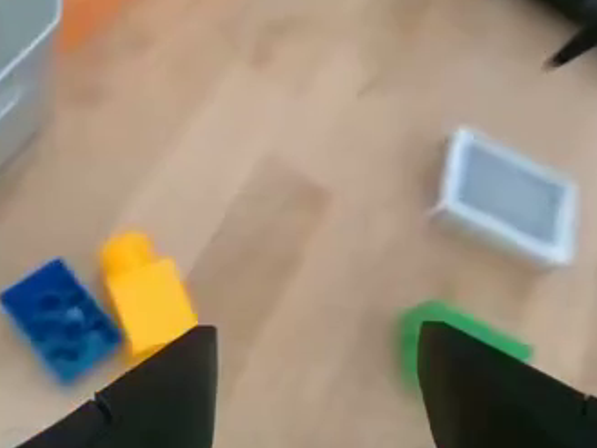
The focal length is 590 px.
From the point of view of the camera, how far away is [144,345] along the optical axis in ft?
0.81

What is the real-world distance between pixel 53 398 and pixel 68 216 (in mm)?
90

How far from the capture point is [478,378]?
82 mm

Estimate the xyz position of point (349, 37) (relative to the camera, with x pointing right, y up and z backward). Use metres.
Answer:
(0.035, 0.130, -0.417)

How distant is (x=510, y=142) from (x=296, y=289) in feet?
0.69

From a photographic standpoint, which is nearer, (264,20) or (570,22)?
(264,20)

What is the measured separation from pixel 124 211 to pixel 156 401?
0.24 meters

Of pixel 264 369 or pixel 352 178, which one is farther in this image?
pixel 352 178

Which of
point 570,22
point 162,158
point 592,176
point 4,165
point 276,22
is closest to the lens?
point 4,165

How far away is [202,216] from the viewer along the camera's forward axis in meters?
0.32

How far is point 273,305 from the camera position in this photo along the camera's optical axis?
311 millimetres

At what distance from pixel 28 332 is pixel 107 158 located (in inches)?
4.31

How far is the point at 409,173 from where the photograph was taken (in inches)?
15.08

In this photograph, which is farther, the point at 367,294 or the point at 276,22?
the point at 276,22

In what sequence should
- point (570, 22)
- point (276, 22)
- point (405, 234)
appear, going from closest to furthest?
point (405, 234), point (276, 22), point (570, 22)

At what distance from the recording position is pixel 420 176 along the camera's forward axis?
38.5 centimetres

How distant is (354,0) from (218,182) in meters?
0.19

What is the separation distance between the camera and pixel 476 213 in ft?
1.19

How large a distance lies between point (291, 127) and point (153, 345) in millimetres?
171

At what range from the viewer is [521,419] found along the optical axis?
71mm

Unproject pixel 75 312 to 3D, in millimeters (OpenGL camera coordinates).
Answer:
(-99, -39, -252)

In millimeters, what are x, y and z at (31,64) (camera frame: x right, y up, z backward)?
(-113, 67, -242)

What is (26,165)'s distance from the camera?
29.4cm
